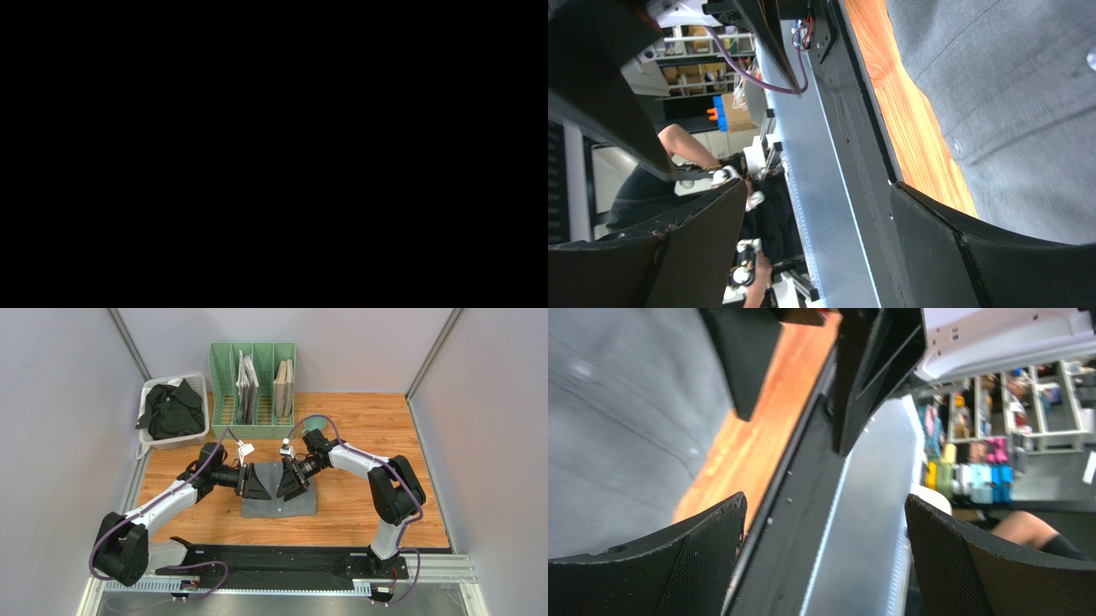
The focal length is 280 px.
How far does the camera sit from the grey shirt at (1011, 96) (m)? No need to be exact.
Roughly 0.14 metres from the viewpoint.
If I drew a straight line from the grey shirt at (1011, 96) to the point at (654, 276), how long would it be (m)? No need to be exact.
0.17 metres
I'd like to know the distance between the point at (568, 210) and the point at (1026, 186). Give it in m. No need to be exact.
About 4.63 metres apart.
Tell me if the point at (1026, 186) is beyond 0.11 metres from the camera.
Yes.
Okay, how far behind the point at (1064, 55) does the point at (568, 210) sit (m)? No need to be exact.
Estimated 3.28 metres.
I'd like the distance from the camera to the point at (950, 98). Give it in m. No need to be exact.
That's 0.17 metres.
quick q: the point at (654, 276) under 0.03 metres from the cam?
No.
